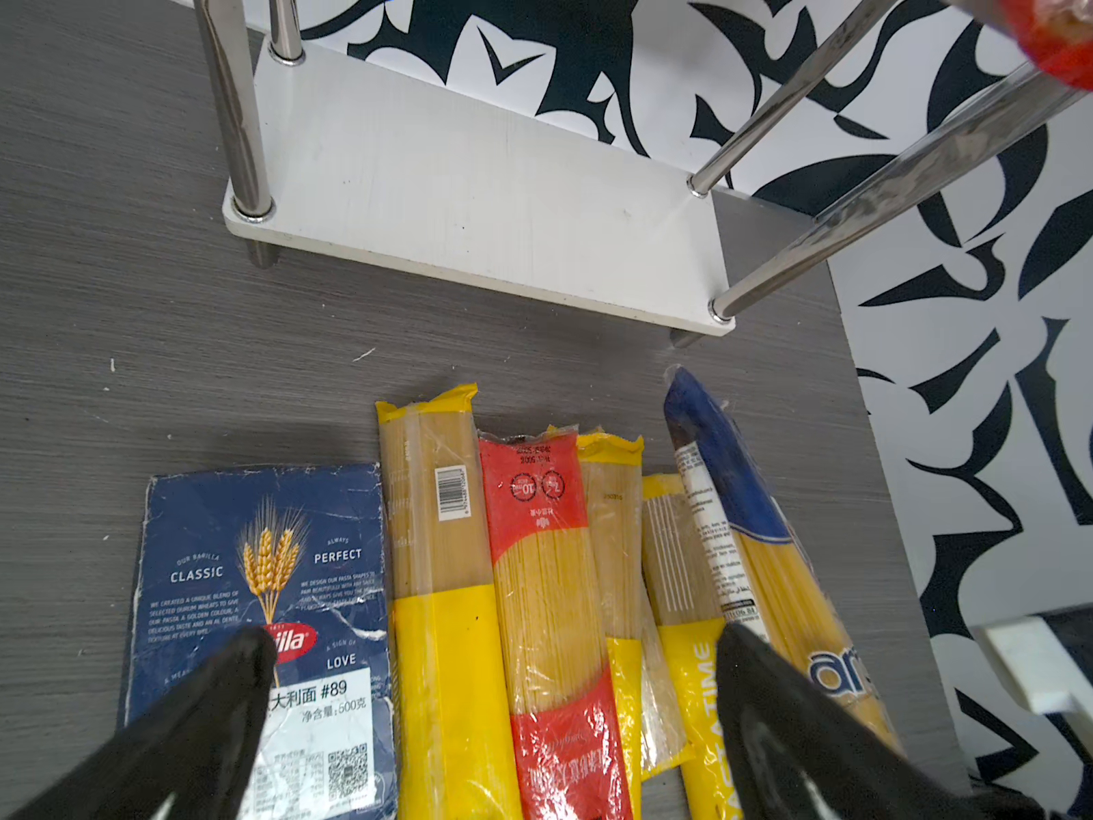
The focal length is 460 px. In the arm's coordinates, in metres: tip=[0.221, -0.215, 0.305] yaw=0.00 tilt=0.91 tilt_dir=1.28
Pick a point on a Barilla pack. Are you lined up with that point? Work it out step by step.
Barilla pack: pixel (255, 562)
Going straight down, the gripper lands at: (360, 615)
Error right in the picture ≈ -0.065 m
Error up in the picture ≈ 0.028 m
Picture right, in the arm's axes = (cos(yaw), sin(yaw)) = (cos(0.00), sin(0.00)) = (1.000, 0.000)
Picture up, in the arm's axes = (-sin(yaw), cos(yaw)) = (0.000, 1.000)
Move = error right × picture right + error up × picture up = -0.065 × (1.000, 0.000) + 0.028 × (0.000, 1.000) = (-0.065, 0.028) m
Target = tip + move = (0.221, -0.215) + (-0.065, 0.028) = (0.156, -0.187) m
Distance to move = √((-0.065)² + 0.028²) = 0.071 m
Lined up (within 0.02 m)? 0.071 ≥ 0.02, so no
